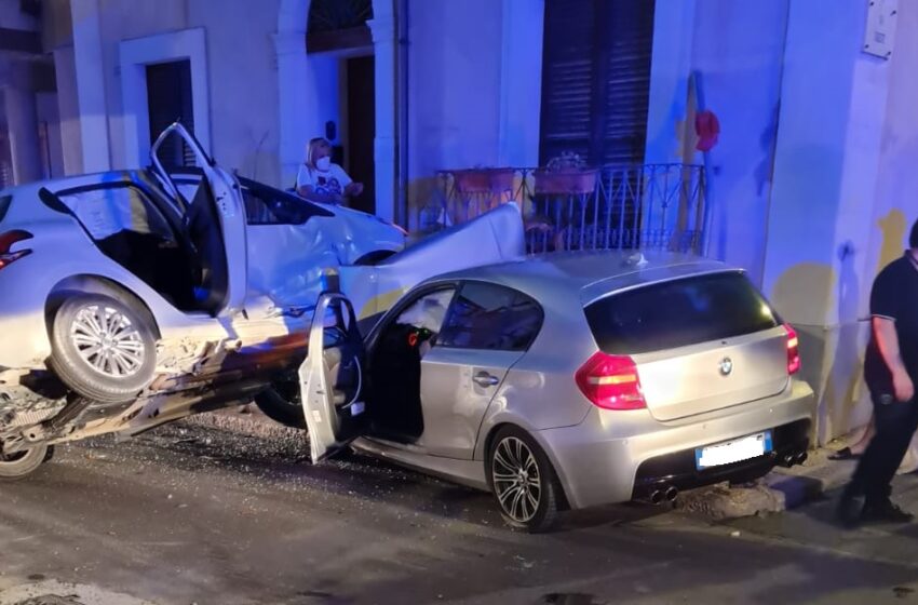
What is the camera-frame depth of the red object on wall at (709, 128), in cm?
622.7
